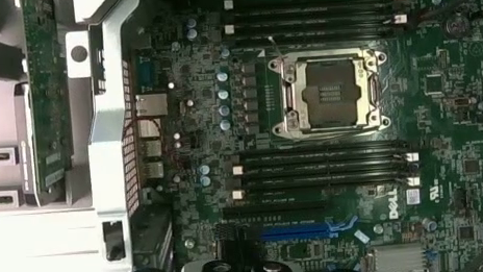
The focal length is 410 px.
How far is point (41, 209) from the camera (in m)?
0.370
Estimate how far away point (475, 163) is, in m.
0.356
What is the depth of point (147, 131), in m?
0.324
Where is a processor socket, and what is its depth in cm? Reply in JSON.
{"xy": [329, 92], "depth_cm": 35.1}
